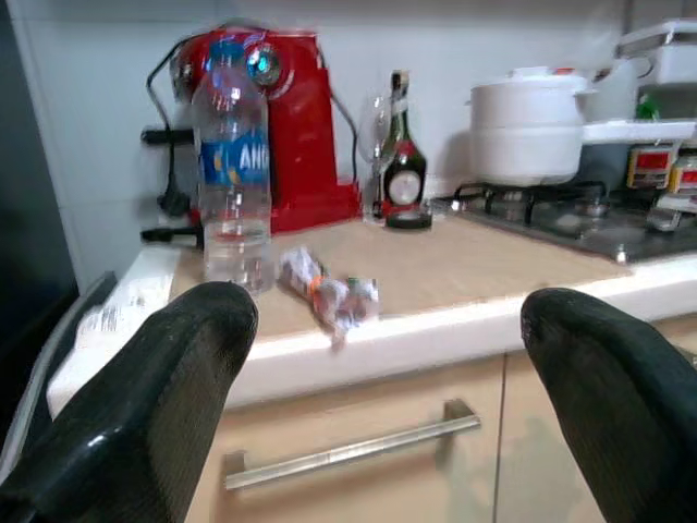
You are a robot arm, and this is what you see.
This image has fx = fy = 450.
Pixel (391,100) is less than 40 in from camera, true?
yes
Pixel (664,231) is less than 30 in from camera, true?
yes
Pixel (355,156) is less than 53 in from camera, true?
yes
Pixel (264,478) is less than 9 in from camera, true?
no
